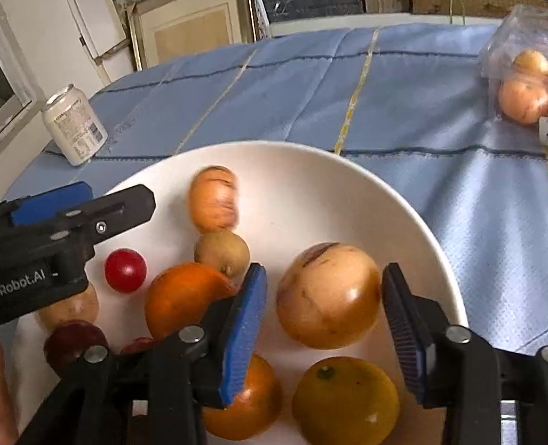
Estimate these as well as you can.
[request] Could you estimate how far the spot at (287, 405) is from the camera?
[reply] Maybe 13 centimeters.
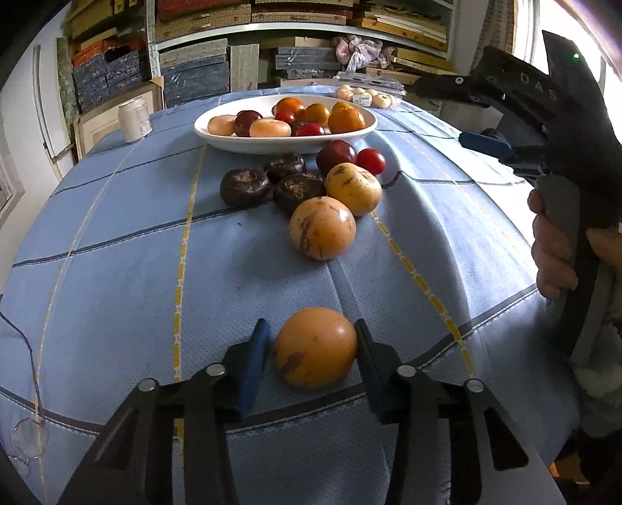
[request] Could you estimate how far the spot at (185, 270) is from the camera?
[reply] Maybe 16 centimeters.
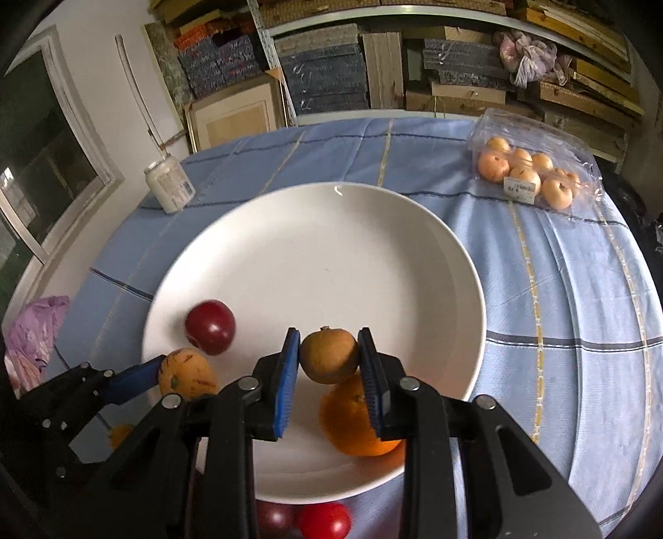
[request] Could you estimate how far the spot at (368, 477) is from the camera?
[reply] Maybe 9 centimeters.
